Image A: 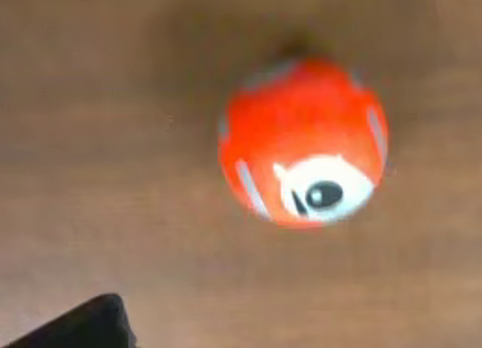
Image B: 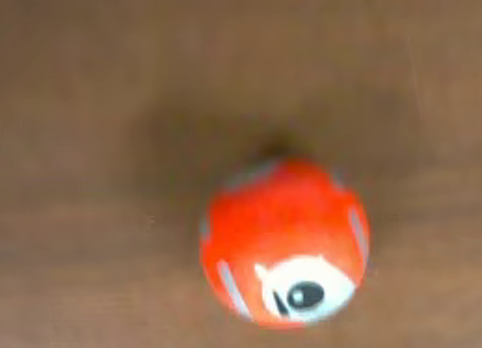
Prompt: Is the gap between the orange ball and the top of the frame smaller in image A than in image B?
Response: yes

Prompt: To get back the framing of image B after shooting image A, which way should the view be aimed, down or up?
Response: up

